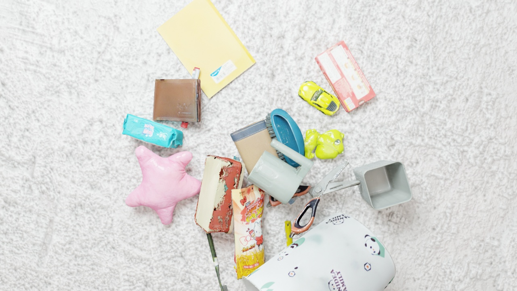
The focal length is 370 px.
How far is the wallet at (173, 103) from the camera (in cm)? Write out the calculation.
Opposite edges: (154, 100), (200, 100)
Physical size parallel to the image plane: about 10.9 cm
Apparent size = 200 - 154 = 46 px
Distance from the camera = focal length * physical size / apparent size = 370 * 10.9 / 46 = 87.7 cm
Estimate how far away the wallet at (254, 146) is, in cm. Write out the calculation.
Opposite edges: (231, 133), (249, 173)
Physical size parallel to the image plane: about 10.5 cm
Apparent size = sqrt((249 - 231)^2 + (173 - 133)^2) = 44 px
Distance from the camera = focal length * physical size / apparent size = 370 * 10.5 / 44 = 88.3 cm
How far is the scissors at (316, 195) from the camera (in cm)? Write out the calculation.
Opposite edges: (291, 237), (356, 180)
Physical size parallel to the image plane: about 20.0 cm
Apparent size = sqrt((356 - 291)^2 + (237 - 180)^2) = 86 px
Distance from the camera = focal length * physical size / apparent size = 370 * 20.0 / 86 = 86.0 cm
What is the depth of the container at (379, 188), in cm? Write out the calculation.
Opposite edges: (360, 191), (407, 177)
Physical size parallel to the image plane: about 11.2 cm
Apparent size = sqrt((407 - 360)^2 + (191 - 177)^2) = 49 px
Distance from the camera = focal length * physical size / apparent size = 370 * 11.2 / 49 = 84.6 cm
